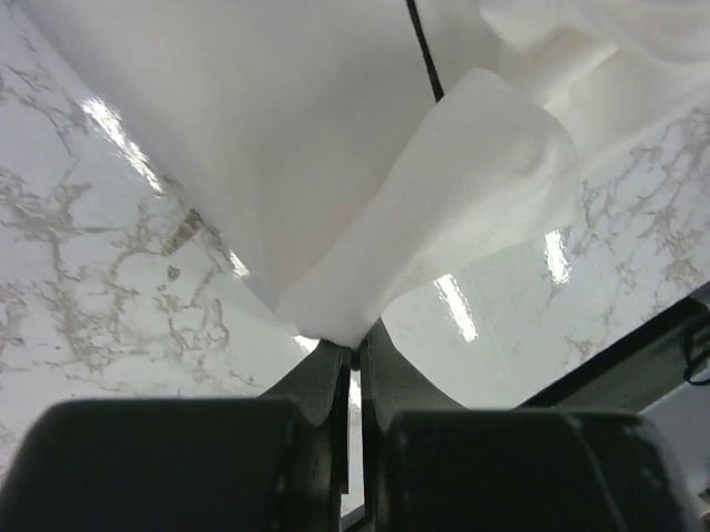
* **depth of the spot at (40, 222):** 17 centimetres.
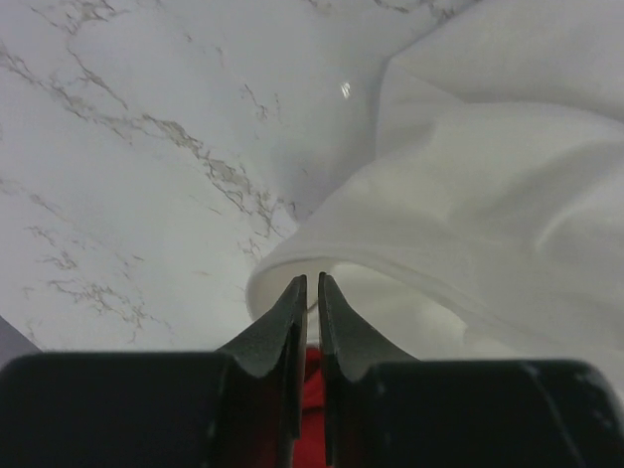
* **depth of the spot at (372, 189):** 19 centimetres.
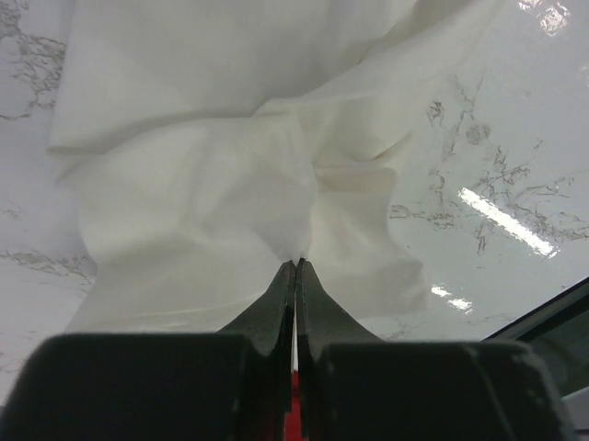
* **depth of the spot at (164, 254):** 23 centimetres.
